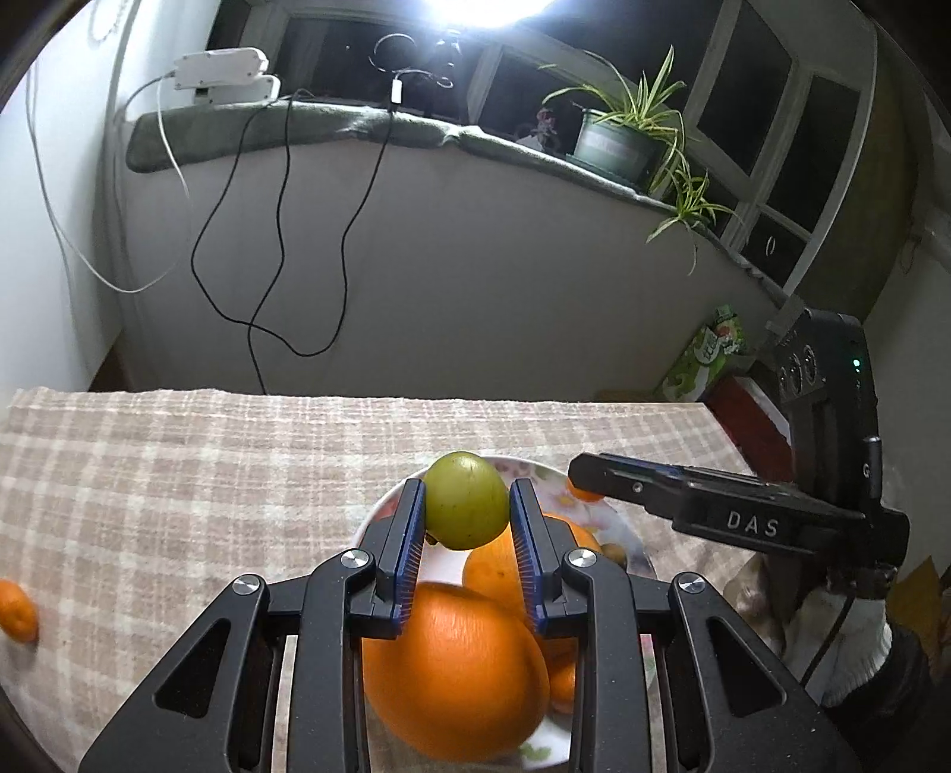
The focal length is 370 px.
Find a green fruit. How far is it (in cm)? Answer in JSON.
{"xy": [467, 498], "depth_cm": 11.3}
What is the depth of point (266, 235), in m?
0.368
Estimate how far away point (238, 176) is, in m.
0.304
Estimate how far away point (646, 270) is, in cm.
60.3
